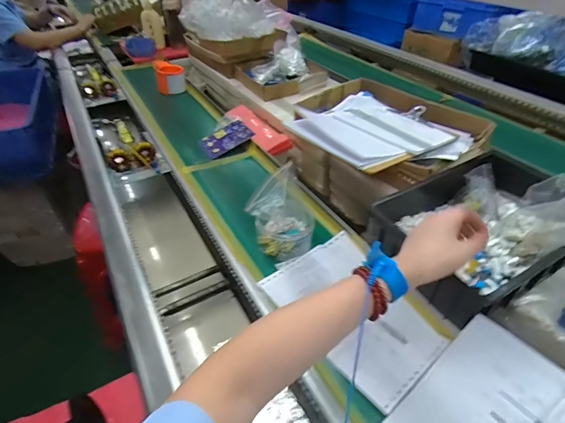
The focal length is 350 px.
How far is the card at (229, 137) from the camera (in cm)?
86.6
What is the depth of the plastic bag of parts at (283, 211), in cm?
58.1
